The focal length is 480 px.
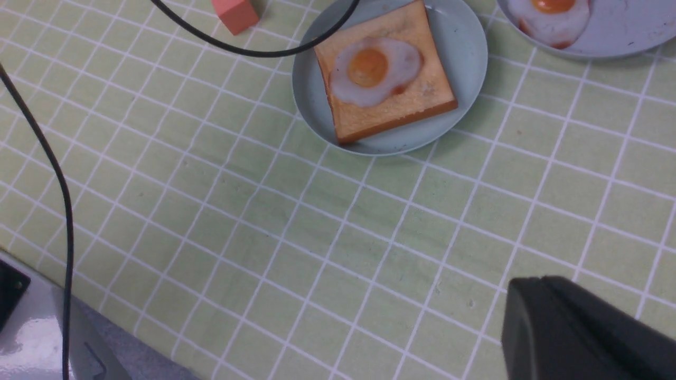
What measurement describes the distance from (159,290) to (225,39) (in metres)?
0.286

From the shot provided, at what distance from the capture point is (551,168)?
0.405 meters

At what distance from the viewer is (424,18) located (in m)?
0.461

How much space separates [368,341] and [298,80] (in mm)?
262

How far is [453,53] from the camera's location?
459 mm

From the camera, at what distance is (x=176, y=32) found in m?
0.574

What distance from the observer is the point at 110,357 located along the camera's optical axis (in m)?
0.493

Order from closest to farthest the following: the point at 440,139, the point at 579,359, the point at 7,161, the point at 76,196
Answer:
the point at 579,359 → the point at 440,139 → the point at 76,196 → the point at 7,161

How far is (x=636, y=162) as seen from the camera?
38.7cm

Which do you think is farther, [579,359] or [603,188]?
[603,188]

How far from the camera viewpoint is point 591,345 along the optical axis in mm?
78

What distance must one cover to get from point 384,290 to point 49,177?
421mm

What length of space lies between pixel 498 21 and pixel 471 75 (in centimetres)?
6.5

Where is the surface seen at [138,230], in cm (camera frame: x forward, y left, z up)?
(50.5, 22.0, -3.4)

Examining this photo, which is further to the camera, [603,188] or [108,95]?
[108,95]

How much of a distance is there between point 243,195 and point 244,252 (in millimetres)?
58

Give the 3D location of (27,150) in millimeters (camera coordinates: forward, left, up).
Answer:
(586, 390, 59)

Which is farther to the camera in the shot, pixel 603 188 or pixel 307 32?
pixel 307 32

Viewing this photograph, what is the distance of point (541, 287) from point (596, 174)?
341mm

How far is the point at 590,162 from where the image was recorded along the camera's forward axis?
39.7 cm

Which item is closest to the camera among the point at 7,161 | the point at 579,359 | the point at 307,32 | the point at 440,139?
the point at 579,359

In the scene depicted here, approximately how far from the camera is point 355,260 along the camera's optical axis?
0.430m

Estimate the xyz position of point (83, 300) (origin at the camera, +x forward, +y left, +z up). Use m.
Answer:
(0.500, 0.275, -0.105)
